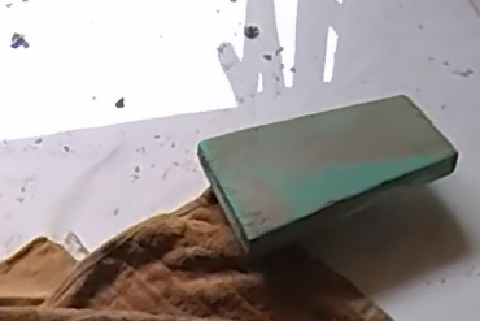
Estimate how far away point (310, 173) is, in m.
0.463
